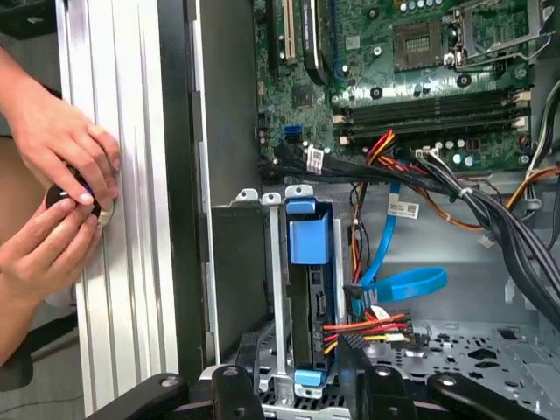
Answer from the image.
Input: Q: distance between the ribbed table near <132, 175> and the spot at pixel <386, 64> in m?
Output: From the ribbed table near <132, 175> to the spot at pixel <386, 64> it is 0.323 m.
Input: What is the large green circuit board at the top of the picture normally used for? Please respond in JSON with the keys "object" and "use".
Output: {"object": "computer motherboard", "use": "connecting the processor, memory and other components of a computer so that they can work together"}
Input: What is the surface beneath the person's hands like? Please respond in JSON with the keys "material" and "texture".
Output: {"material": "silver-coloured metal", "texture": "ribbed"}
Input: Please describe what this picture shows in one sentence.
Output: The picture shows an open computer case with a green circuit board, bundled cables and blue parts inside, while a person's hands hold a small dark object over a ribbed metal surface on the left.
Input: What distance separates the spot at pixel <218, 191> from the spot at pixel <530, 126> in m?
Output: The estimated distance from the spot at pixel <530, 126> to the spot at pixel <218, 191> is 0.266 m.
